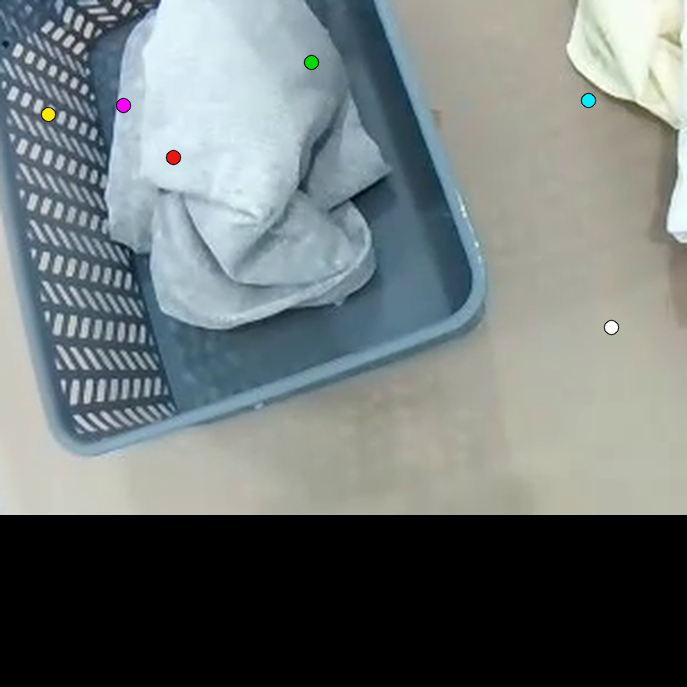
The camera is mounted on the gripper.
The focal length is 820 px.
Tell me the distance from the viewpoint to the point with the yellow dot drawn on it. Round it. roughly 48 centimetres
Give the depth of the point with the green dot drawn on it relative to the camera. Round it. roughly 44 centimetres
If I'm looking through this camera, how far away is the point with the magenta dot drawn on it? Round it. roughly 50 centimetres
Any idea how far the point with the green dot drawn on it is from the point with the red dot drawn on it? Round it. roughly 9 centimetres
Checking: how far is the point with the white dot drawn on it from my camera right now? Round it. roughly 44 centimetres
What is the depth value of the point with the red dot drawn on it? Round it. roughly 42 centimetres
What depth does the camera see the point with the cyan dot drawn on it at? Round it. roughly 47 centimetres
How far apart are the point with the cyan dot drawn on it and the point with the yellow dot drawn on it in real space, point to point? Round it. roughly 32 centimetres
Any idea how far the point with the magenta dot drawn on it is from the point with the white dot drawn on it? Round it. roughly 32 centimetres
